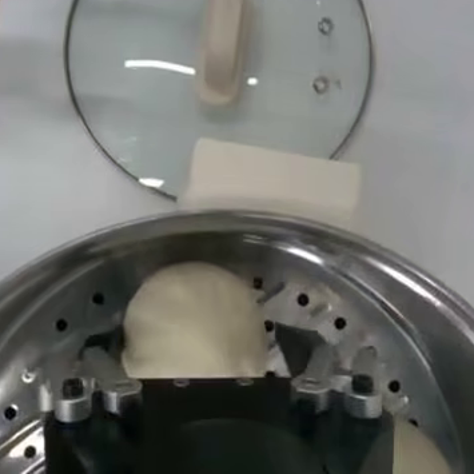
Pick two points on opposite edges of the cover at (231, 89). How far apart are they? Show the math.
True size ≈ 27.1 cm
Edges: (70, 89), (369, 89)
Apparent size = 369 - 70 = 299 px
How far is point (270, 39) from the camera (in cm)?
40.1
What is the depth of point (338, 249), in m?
0.182
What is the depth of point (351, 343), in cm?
25.9
